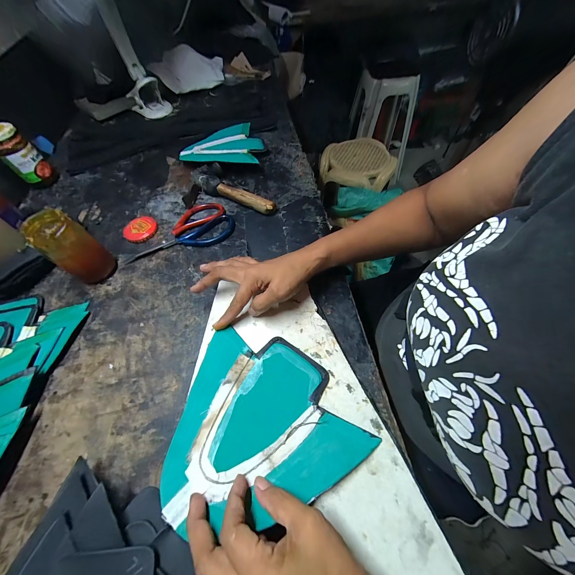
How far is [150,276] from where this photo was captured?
0.403 meters

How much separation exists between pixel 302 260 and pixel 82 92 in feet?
2.930

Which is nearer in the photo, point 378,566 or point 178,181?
point 378,566

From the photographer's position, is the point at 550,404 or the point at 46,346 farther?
the point at 46,346

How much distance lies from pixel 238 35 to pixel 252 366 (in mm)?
1108

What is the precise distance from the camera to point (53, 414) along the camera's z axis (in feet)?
0.990

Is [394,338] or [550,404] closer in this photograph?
[550,404]

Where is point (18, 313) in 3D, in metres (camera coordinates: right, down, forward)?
(-0.400, 0.039, 0.363)

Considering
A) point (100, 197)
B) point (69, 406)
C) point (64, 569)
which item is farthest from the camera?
point (100, 197)

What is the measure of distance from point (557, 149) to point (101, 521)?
455 millimetres

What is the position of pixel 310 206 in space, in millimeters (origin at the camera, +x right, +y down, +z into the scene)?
(43, -154, 466)

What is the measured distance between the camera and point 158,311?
37.0cm

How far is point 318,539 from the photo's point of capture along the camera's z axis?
0.574 feet

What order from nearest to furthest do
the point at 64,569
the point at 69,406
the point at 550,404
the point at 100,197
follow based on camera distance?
the point at 550,404
the point at 64,569
the point at 69,406
the point at 100,197

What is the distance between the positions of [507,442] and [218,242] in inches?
16.68

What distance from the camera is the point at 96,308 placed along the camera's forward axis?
37.9 centimetres

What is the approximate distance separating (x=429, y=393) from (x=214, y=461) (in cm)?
21.2

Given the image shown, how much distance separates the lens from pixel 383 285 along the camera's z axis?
635 mm

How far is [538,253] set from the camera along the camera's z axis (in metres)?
0.168

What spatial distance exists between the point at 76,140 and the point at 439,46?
218.0 centimetres

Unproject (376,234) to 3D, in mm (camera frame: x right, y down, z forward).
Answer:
(117, -69, 322)

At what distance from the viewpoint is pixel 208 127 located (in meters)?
0.627

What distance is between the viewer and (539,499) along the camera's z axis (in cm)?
14.9
